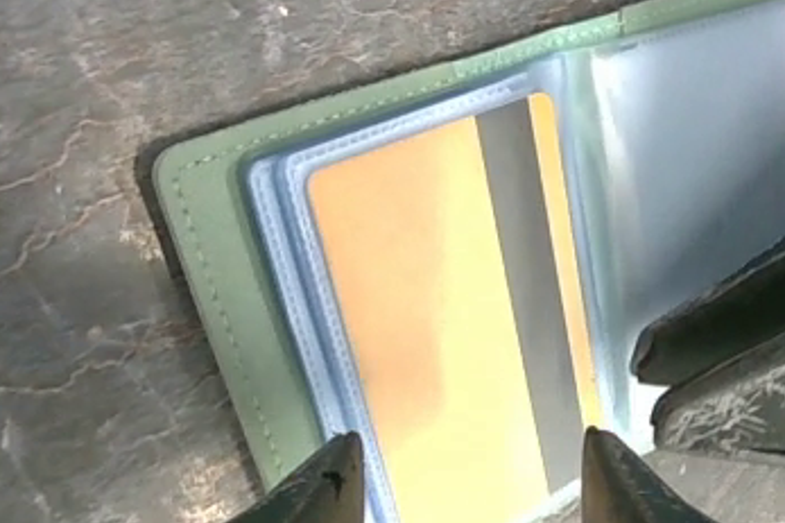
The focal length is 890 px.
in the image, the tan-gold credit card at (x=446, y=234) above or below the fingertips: above
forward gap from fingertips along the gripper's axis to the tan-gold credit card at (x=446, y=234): 2 in
